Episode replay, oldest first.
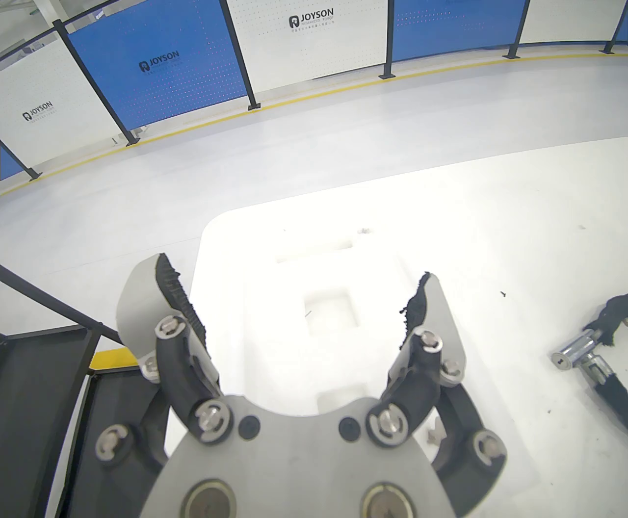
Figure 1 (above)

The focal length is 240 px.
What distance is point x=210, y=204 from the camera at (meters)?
1.48
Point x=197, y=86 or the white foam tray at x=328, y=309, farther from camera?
point x=197, y=86
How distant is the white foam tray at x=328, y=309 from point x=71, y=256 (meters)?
1.87
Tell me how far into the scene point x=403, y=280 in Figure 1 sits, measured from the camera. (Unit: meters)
0.23
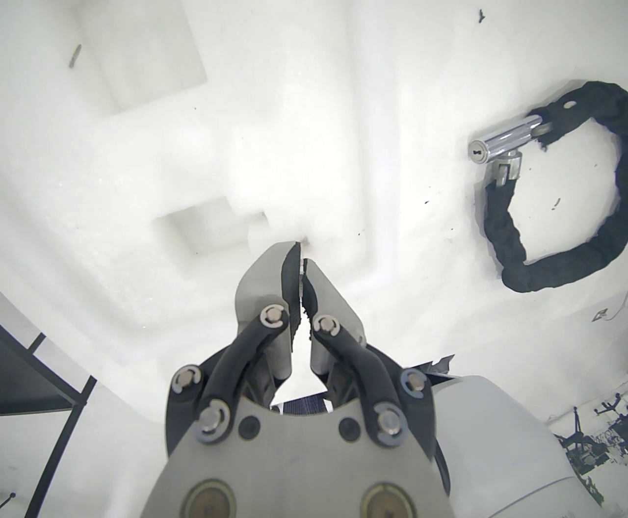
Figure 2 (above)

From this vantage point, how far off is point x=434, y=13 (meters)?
0.12
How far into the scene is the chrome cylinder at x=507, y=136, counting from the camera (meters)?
0.15
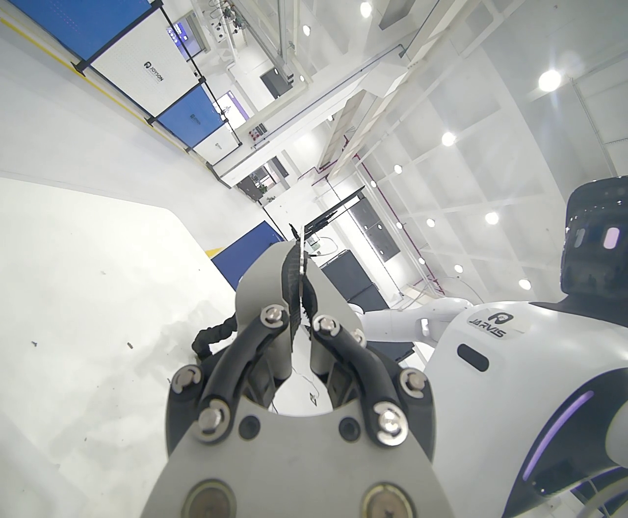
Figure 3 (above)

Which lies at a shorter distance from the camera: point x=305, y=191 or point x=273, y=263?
point x=273, y=263
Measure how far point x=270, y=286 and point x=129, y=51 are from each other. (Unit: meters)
3.91
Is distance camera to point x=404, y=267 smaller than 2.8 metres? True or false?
False.
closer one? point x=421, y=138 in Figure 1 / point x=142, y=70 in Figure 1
point x=421, y=138 in Figure 1
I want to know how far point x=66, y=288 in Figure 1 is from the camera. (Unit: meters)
1.23
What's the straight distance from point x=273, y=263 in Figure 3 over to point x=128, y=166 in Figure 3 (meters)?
2.75
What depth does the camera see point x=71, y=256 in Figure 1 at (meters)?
1.39
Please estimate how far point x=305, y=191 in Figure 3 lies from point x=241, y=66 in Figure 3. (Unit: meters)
3.54
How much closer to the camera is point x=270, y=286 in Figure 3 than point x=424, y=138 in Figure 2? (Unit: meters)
0.05
